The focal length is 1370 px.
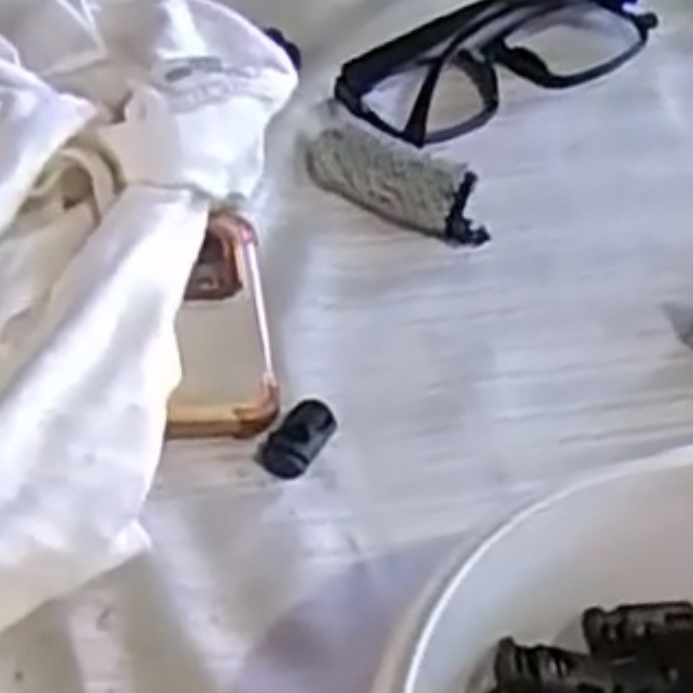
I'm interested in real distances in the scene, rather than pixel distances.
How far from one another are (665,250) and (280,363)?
145 millimetres

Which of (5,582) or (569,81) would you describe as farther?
(569,81)

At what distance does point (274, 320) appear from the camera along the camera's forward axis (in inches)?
16.87

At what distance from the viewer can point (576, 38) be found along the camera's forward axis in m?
0.53

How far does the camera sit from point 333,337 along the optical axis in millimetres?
427

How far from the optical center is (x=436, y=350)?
0.43m

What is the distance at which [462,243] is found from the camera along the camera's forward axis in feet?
1.50

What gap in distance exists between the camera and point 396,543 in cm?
37.7

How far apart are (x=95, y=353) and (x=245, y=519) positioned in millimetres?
64

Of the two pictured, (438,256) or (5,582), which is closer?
(5,582)

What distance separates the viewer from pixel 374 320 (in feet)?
1.43

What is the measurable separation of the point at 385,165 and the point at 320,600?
16.2cm

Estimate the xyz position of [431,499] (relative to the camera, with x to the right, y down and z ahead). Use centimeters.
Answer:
(2.4, 4.3, 38.7)

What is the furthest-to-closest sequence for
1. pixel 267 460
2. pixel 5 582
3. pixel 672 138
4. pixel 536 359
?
1. pixel 672 138
2. pixel 536 359
3. pixel 267 460
4. pixel 5 582

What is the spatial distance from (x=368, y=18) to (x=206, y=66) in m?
0.12

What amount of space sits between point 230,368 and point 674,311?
0.484 ft

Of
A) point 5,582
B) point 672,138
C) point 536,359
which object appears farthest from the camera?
point 672,138

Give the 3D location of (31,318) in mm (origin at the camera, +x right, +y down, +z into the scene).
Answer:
(-86, -8, 367)

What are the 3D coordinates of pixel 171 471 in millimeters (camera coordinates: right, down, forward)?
(-50, 35, 387)

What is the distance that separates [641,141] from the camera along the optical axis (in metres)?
0.51

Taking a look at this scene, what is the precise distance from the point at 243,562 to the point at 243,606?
13mm

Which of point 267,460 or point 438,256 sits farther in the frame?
point 438,256

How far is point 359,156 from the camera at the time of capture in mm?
469
